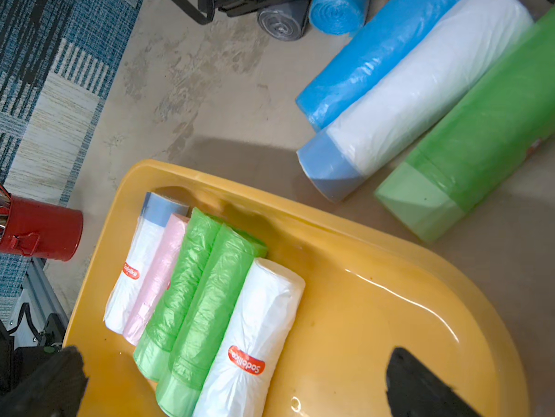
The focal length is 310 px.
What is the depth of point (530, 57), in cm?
16.0
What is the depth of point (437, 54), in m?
0.19
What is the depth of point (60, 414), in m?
0.08
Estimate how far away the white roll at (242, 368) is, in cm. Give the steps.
Real span ≈ 4.2 cm
Edges: (215, 358), (270, 379)
Apparent span = √((270 − 215)² + (379 − 358)²) = 59 px
Distance from the camera = focal length × real span ÷ apparent span = 310 × 4.2 ÷ 59 = 22.1 cm
